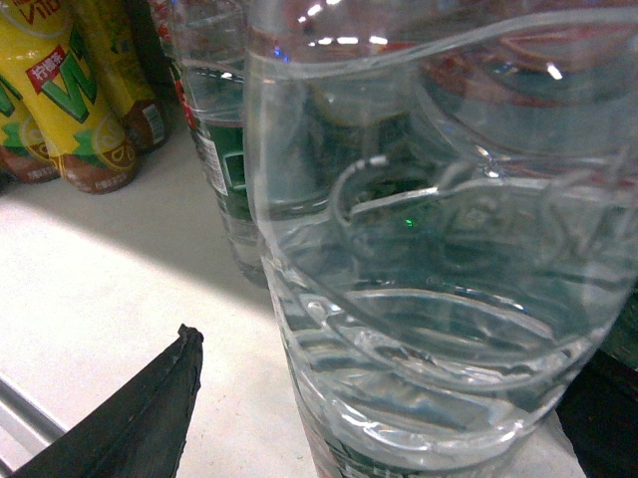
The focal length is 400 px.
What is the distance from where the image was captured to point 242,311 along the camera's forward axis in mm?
243

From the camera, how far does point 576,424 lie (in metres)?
0.09

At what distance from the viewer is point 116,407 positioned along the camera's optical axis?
0.237 ft

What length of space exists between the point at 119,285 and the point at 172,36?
0.17 m

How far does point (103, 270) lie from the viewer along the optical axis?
281 mm

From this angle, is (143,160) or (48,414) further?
(143,160)

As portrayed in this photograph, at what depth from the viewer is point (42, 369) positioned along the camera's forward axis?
22.4 centimetres

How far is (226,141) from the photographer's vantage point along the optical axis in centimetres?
19.0

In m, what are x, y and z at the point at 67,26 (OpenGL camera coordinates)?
(-0.193, 0.165, -0.293)

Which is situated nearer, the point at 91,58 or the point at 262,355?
the point at 262,355

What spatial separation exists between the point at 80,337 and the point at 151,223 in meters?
0.11

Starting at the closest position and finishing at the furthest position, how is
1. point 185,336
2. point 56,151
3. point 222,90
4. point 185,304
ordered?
point 185,336
point 222,90
point 185,304
point 56,151

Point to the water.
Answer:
(429, 289)

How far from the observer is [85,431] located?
6.7 centimetres

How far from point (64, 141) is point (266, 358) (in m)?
0.26

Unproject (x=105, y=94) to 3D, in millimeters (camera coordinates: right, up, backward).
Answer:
(-192, 134, -341)

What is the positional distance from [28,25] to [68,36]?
0.083ft

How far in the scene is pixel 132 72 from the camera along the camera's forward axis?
14.27 inches
